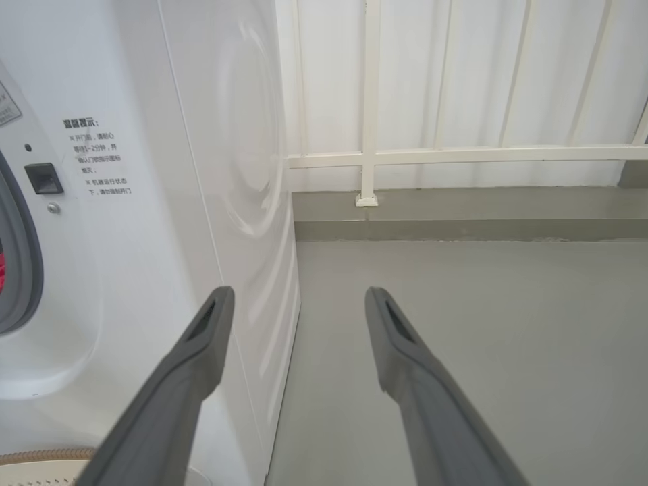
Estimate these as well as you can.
Prompt: Which of the machine near column 161, row 203 and the white railed wall near column 464, row 155 is at the front, depth-wise?
Response: the machine

Prompt: how far is it the machine near column 161, row 203 to the white railed wall near column 464, row 155
Response: around 44.4 inches

Prompt: Is the low curb near column 498, row 229 nearer to the point the photo was taken from than pixel column 134, row 138?
Response: nope

Prompt: Which is closest to the camera between pixel column 123, row 261 and pixel column 37, row 334?
Response: pixel column 123, row 261

Prompt: The low curb near column 498, row 229 from pixel column 37, row 334, distance?
Response: around 45.1 inches

Prompt: What is the true 3D distance from pixel column 123, row 261 to pixel column 134, row 138?
Response: around 3.6 inches

Prompt: How far into the scene is pixel column 184, row 378, counting from the camera?
Response: around 2.7 inches

